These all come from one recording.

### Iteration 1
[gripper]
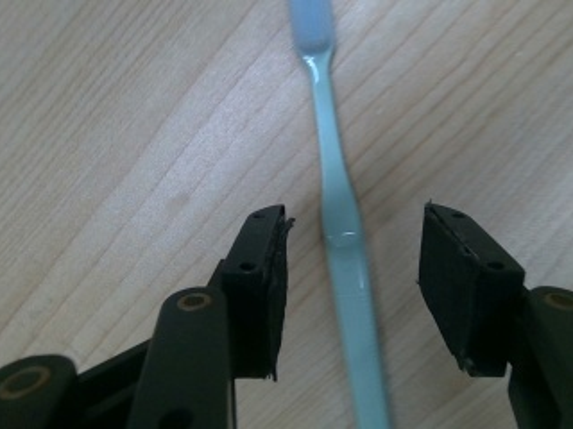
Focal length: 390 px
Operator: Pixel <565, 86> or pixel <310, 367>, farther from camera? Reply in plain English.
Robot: pixel <310, 367>
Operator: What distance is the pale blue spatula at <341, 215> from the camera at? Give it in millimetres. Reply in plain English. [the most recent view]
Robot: About 126 mm from the camera.
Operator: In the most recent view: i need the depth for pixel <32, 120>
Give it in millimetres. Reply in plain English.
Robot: Maybe 136 mm.

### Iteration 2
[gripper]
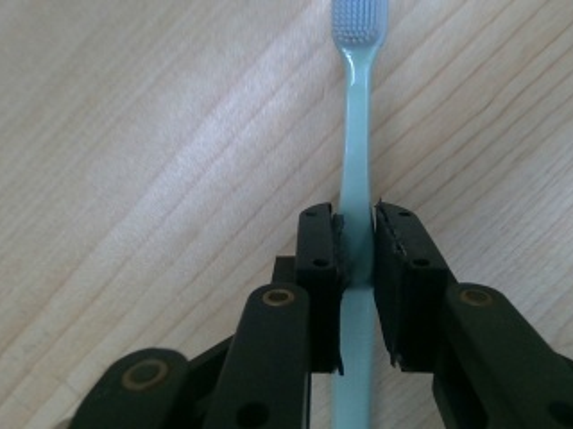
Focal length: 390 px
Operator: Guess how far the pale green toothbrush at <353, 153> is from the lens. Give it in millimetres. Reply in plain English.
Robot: The depth is 113 mm.
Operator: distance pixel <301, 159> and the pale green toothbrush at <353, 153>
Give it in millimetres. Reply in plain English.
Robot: Straight line: 16 mm.
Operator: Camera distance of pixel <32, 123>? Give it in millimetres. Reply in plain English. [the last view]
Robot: Maybe 127 mm.

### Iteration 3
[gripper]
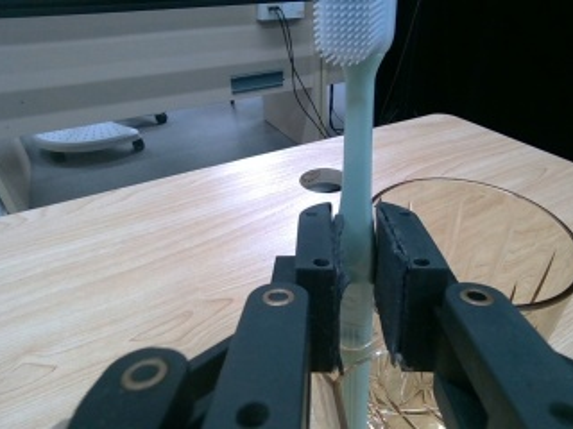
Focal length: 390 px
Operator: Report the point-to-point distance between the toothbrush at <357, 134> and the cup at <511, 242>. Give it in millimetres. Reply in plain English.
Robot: I get 106 mm.
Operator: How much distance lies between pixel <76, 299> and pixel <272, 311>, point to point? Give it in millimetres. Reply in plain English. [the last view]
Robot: About 234 mm.

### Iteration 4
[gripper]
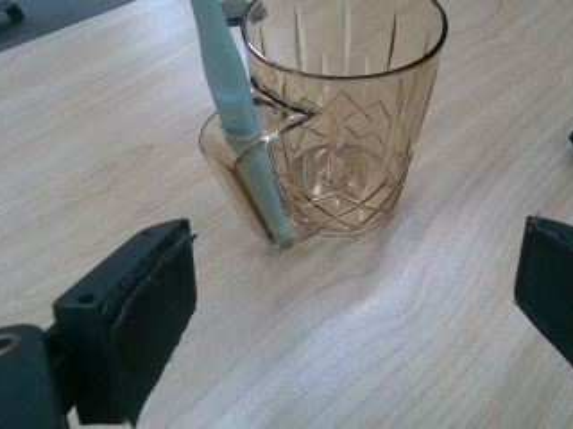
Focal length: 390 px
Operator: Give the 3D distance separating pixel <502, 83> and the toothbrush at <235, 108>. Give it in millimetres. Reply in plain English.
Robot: I get 234 mm.
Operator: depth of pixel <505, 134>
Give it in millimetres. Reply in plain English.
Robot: Pixel <505, 134> sits about 237 mm away.
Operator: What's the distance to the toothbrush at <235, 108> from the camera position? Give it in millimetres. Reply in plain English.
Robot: Roughly 120 mm.
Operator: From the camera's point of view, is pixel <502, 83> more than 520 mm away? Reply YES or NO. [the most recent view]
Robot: NO
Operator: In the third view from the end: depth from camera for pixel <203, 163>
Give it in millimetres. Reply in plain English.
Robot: Estimated at 123 mm.
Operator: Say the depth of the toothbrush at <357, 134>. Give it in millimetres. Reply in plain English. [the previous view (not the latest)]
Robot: Depth: 96 mm.
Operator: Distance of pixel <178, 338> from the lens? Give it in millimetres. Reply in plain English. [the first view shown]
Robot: 63 mm or so.
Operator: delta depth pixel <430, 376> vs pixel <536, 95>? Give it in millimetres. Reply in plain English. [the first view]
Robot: Pixel <430, 376> is farther by 26 mm.
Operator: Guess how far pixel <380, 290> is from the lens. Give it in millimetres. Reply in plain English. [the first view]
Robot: About 134 mm.
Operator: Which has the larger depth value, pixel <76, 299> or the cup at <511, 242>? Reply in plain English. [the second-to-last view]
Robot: Pixel <76, 299>, I'd say.
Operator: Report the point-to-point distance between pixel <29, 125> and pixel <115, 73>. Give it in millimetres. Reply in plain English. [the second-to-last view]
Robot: Best guess: 305 mm.
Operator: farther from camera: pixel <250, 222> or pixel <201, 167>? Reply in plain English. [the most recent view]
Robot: Pixel <201, 167> is further away.
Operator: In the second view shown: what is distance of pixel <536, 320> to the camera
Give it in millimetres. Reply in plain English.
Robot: That's 122 mm.
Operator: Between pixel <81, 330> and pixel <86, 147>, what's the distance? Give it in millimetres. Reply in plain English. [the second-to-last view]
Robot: They're about 1767 mm apart.
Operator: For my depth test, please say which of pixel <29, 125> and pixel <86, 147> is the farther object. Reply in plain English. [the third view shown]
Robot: The more distant is pixel <86, 147>.
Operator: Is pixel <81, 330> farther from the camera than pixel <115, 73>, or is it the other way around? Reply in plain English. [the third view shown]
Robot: Farther: pixel <115, 73>
